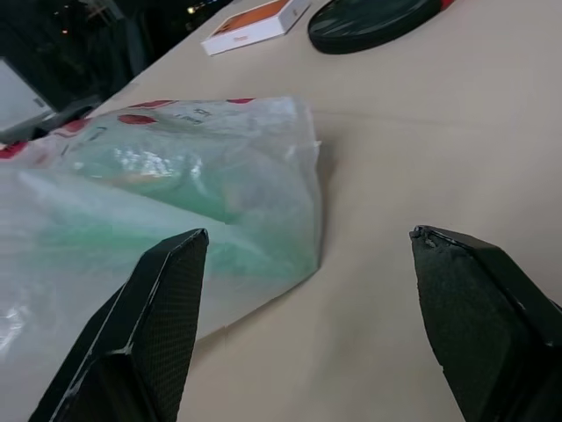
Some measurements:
In camera coordinates, the surface at 316,31 has a depth of 0.405 m.
In camera coordinates, the surface at 470,320 has a depth of 0.070 m.
In camera coordinates, the surface at 455,236 has a depth of 0.082 m.
